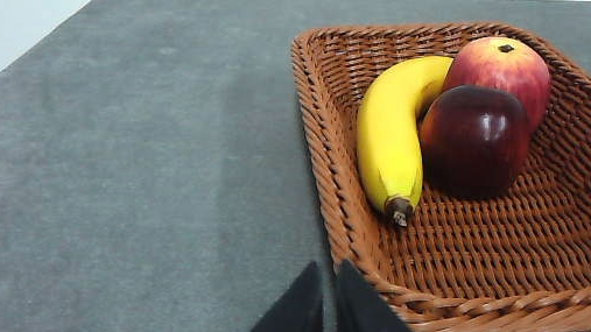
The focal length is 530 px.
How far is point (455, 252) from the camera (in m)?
0.300
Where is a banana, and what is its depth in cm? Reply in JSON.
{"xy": [393, 138], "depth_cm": 32.0}
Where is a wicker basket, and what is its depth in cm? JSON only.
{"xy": [333, 174], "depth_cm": 26.7}
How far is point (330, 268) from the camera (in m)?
0.294
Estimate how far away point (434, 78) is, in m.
0.398
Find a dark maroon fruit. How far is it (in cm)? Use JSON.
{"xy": [476, 138], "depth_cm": 30.5}
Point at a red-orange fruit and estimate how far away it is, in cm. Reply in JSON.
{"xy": [499, 66], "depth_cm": 34.5}
